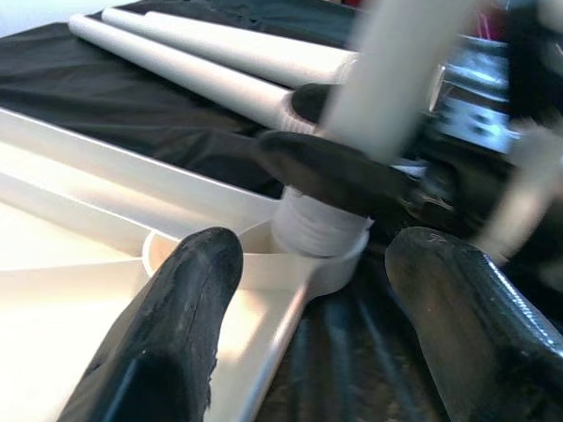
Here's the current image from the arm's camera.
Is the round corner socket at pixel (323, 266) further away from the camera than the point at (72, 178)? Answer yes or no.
no

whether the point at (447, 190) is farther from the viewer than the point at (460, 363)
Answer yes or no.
yes

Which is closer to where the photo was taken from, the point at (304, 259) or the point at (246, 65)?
the point at (304, 259)

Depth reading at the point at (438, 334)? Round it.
8 centimetres

